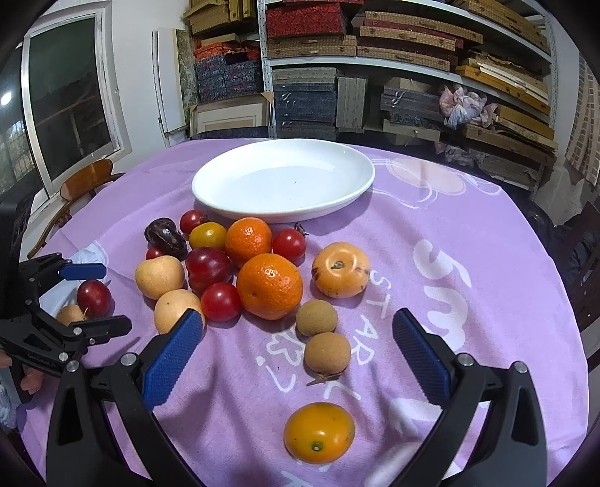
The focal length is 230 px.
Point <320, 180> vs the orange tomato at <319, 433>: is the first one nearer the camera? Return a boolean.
False
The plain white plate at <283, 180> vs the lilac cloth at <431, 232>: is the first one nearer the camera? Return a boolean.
False
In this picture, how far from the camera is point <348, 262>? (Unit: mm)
Roughly 168 mm
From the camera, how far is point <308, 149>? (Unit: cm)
Roughly 39.8 cm
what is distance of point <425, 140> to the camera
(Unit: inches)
Roughly 43.3 in
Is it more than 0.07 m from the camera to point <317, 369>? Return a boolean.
True
